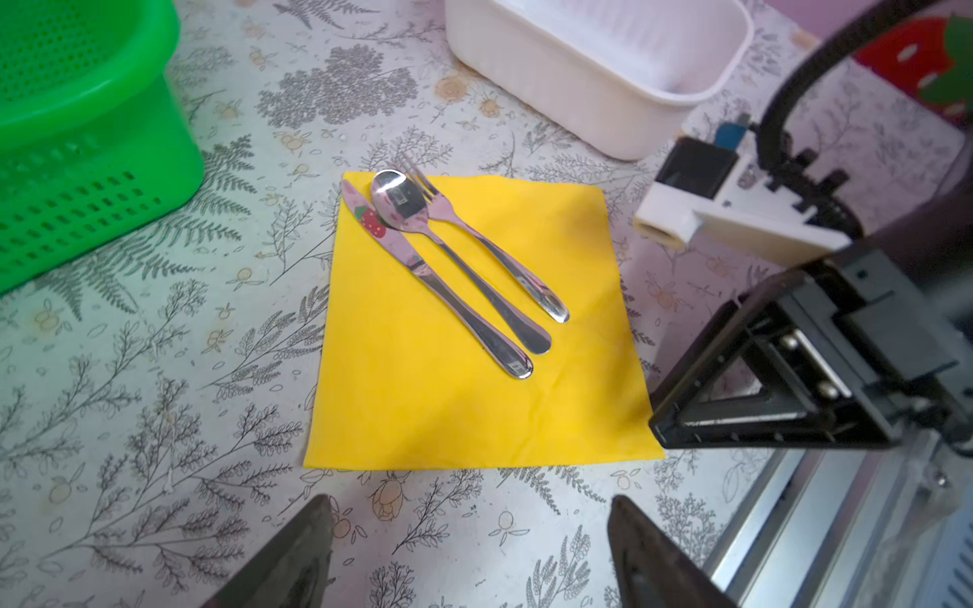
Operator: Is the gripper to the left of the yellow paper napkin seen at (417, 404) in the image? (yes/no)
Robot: no
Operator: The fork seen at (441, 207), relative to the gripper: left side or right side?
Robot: left
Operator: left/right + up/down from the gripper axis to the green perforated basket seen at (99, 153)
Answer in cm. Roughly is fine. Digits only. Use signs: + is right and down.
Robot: [-19, -8]
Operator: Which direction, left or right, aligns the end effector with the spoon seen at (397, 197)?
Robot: left
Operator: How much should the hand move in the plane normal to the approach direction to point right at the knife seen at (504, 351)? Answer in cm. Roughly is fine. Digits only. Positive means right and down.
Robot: [2, 3]
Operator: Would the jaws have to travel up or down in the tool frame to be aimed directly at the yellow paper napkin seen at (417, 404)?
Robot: down
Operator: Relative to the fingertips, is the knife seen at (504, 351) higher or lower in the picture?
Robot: higher
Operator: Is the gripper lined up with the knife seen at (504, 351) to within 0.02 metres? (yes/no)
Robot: no
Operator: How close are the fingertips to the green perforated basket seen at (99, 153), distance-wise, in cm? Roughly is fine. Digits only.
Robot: 24
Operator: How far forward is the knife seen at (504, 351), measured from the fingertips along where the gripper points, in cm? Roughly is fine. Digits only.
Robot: 13
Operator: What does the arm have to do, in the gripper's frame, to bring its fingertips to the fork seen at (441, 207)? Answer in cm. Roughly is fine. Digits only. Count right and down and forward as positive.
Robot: [-2, -4, 20]
